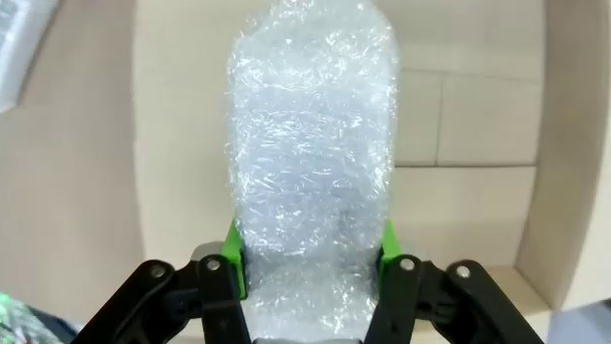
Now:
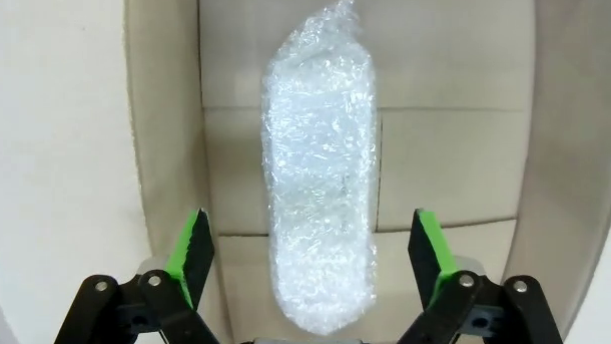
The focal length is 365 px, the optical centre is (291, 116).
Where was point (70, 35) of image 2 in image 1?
out of view
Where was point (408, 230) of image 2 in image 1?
[458, 167]
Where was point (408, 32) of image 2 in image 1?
[460, 22]
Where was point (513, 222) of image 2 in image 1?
[534, 168]
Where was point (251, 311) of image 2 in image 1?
hidden
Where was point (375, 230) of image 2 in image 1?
[435, 165]
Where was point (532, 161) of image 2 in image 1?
[545, 120]
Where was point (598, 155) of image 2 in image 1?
[589, 103]
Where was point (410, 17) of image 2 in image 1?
[461, 12]
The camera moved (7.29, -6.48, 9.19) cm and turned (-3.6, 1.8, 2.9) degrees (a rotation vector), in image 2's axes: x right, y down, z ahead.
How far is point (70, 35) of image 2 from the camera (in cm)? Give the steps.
In image 1: out of view, so can't triangulate
Depth ≈ 13.0 cm
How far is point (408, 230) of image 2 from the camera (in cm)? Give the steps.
In image 1: (458, 167)
Lens distortion: too large to triangulate
Depth ≈ 26.1 cm
